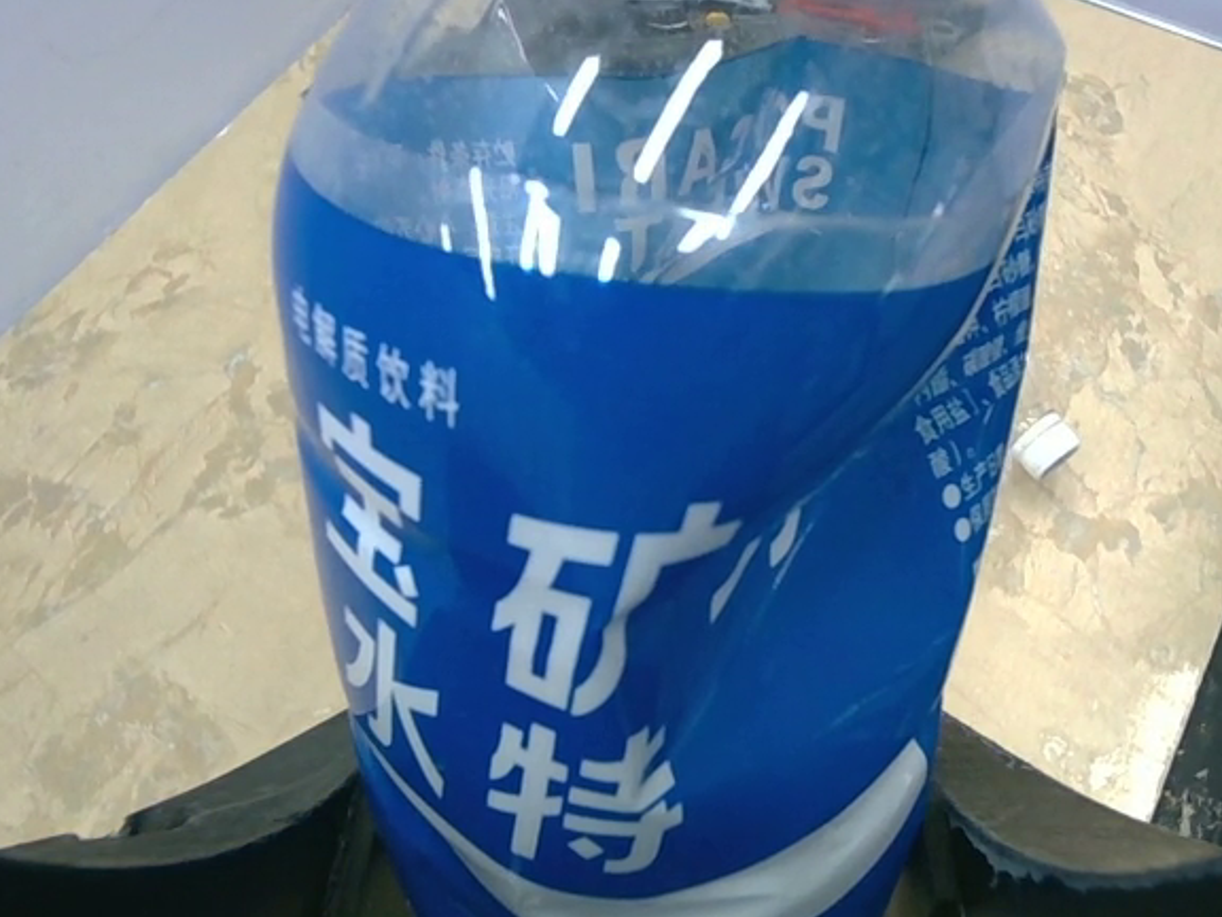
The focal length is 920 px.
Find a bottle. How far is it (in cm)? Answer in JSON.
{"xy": [662, 196], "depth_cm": 5.4}
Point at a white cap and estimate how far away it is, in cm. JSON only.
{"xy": [1044, 442], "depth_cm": 47.4}
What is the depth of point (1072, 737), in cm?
45.0
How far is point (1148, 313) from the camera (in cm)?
55.4
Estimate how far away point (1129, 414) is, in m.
0.525
